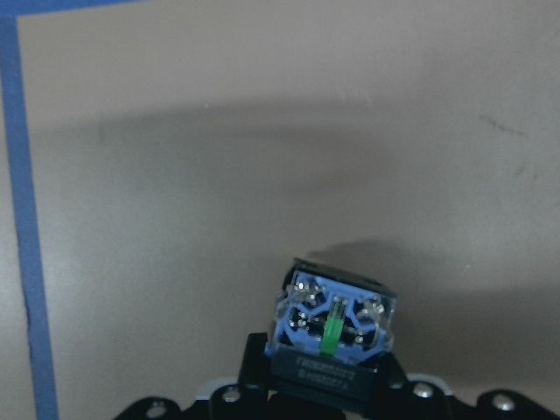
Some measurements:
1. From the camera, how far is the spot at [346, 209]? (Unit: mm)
about 155 millimetres
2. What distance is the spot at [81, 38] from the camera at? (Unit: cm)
about 16.2 centimetres
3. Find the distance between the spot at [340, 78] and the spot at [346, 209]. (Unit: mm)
about 50 millimetres
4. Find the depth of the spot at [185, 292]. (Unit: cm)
about 16.0 centimetres
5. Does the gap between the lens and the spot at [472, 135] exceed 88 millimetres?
yes
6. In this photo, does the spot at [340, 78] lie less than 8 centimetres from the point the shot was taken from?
no
